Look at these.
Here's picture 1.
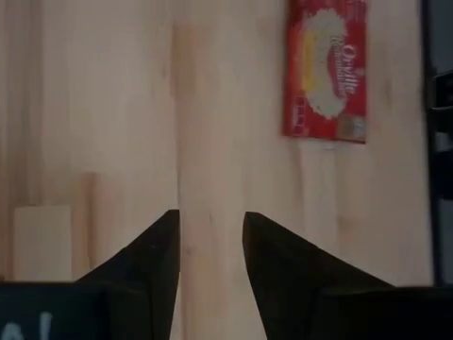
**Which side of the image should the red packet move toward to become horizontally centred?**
left

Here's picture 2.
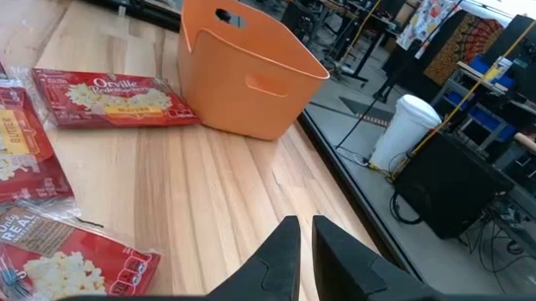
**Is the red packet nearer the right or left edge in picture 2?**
left

